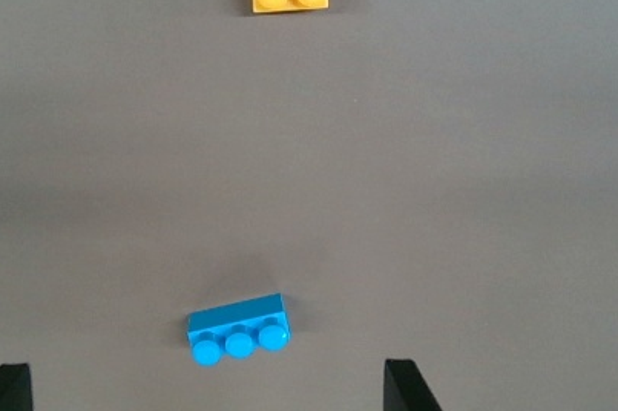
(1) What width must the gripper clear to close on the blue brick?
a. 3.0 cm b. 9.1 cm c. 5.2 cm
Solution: c
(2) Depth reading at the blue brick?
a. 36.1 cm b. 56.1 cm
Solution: b
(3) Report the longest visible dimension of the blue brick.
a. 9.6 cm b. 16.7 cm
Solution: a
